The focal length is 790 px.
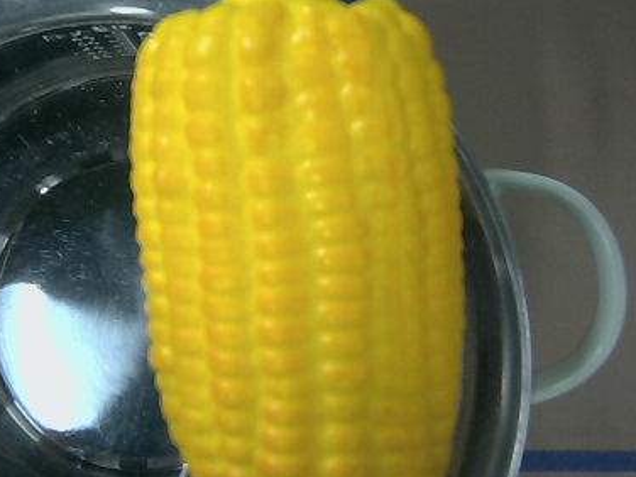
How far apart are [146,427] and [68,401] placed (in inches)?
1.34

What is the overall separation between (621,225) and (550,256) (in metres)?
0.04

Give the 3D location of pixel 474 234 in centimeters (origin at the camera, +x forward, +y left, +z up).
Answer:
(23.3, -4.5, 0.1)

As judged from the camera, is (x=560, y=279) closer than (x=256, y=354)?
No

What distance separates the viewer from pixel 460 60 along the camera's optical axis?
0.36 meters

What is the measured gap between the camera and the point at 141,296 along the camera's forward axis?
0.33m

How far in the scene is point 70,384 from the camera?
12.73 inches

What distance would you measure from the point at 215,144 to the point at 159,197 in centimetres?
1.3

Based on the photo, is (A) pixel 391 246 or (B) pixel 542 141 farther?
(B) pixel 542 141

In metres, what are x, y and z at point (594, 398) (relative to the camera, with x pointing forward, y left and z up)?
(0.382, -0.127, -0.074)

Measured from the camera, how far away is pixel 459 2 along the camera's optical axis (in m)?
0.36

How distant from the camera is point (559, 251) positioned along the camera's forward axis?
0.38 meters

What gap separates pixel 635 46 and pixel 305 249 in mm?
311

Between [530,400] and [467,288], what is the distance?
0.118 ft

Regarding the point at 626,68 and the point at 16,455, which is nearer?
the point at 16,455

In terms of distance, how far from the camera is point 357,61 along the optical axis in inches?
4.44

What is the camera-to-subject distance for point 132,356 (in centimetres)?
32.6

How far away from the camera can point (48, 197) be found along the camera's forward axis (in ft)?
1.04

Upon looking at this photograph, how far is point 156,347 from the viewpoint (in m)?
0.12

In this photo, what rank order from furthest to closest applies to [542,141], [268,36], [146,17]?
[542,141], [146,17], [268,36]

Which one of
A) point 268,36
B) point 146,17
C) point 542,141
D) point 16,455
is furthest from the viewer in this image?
point 542,141

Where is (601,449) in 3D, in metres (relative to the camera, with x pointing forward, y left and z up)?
(0.385, -0.131, -0.097)
